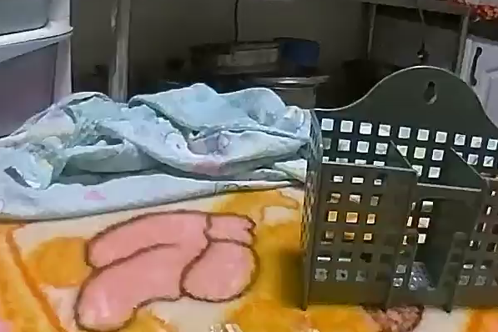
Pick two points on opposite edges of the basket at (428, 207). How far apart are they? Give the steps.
True size ≈ 17.7 cm
Edge pixels: (431, 305), (437, 68)
Size in the image = sqrt((437 - 431)^2 + (305 - 68)^2) = 237 px
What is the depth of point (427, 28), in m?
1.593
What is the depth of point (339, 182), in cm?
32.1
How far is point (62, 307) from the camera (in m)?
0.320
